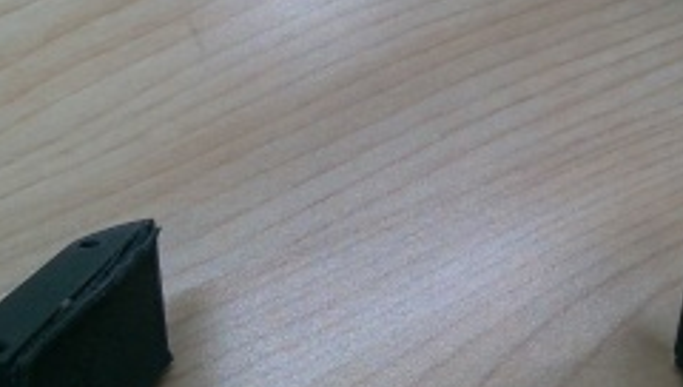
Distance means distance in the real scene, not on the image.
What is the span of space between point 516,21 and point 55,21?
3.95 inches

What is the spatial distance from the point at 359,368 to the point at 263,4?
0.083m

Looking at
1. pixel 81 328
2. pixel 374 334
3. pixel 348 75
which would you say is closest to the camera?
pixel 81 328

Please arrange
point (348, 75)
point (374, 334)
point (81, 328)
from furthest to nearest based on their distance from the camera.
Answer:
point (348, 75) > point (374, 334) > point (81, 328)

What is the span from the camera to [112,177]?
0.117 metres

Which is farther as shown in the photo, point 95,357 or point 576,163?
point 576,163

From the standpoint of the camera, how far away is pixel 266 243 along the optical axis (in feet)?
0.357

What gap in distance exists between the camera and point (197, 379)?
0.097 metres

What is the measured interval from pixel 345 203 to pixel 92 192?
0.047 metres

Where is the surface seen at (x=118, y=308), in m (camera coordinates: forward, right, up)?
(0.076, -0.027, -0.014)

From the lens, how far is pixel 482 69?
12.7 centimetres

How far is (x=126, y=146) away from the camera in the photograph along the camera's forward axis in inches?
4.74

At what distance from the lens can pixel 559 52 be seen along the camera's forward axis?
129mm

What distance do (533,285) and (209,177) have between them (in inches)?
2.42

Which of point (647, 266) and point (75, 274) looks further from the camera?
point (647, 266)

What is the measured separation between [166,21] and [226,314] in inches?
2.74

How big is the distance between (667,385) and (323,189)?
6.6 cm

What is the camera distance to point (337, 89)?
0.125 m

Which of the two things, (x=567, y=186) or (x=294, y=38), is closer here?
(x=567, y=186)

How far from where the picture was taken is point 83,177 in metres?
0.117

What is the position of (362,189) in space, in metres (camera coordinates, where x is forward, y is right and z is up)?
(0.114, 0.004, 0.001)

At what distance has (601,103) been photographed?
12.1cm

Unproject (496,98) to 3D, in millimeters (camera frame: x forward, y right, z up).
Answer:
(123, 31, 19)
